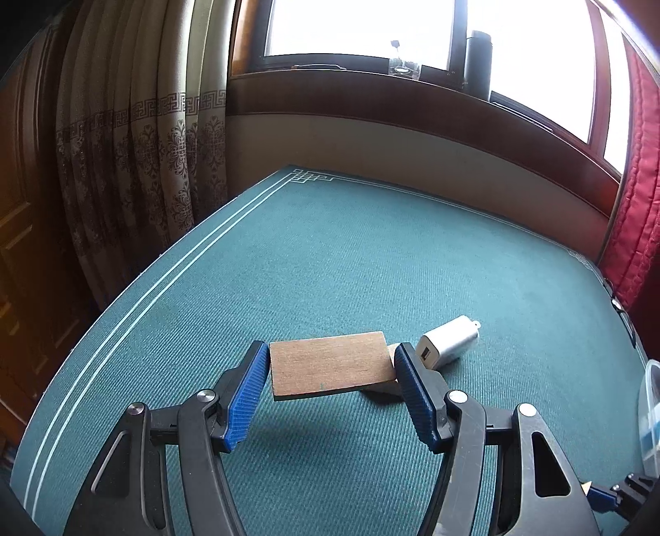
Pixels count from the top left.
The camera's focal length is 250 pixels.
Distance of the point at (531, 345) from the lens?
18.6 centimetres.
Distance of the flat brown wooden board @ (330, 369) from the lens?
11.2 centimetres.
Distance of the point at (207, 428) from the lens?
6.2 centimetres.
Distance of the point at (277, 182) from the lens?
42.2 centimetres.
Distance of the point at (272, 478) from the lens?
10.3 centimetres.
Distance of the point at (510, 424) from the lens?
6.1 centimetres.
